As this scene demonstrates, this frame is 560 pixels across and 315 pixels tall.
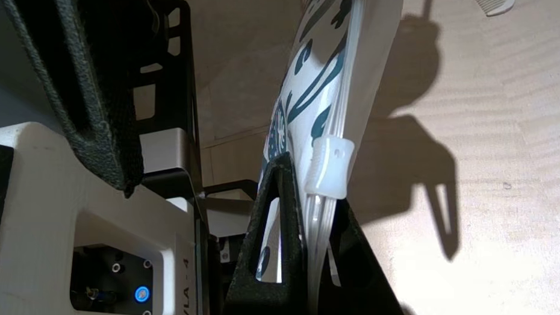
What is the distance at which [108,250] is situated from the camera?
1.407ft

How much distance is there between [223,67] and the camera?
1357mm

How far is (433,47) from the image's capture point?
0.309m

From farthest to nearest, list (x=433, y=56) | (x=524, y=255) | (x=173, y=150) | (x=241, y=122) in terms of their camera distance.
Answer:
(x=241, y=122) > (x=173, y=150) > (x=433, y=56) > (x=524, y=255)

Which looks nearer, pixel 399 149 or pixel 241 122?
pixel 399 149

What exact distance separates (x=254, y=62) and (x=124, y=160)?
1.297m

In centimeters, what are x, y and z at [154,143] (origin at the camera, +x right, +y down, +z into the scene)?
(-14.5, -1.7, 44.6)

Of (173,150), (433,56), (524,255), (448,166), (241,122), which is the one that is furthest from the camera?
(241,122)

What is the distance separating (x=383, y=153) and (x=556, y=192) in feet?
0.353

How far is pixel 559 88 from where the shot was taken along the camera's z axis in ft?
0.895

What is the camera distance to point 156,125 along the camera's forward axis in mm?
464

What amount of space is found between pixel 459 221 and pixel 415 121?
0.077m

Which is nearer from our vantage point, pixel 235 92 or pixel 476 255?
pixel 476 255

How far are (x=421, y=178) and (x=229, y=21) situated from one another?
1.296m

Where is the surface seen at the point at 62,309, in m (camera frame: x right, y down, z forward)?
(-0.118, 0.082, 0.202)

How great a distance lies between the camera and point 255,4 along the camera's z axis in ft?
4.685

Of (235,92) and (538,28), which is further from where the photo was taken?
(235,92)

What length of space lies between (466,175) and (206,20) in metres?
1.371

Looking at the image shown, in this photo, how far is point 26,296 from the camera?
179 millimetres

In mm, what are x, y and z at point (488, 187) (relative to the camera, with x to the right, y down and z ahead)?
(135, 20, 257)

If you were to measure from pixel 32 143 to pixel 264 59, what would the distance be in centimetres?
116.0

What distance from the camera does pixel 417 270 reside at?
9.76 inches

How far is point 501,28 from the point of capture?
0.301 meters
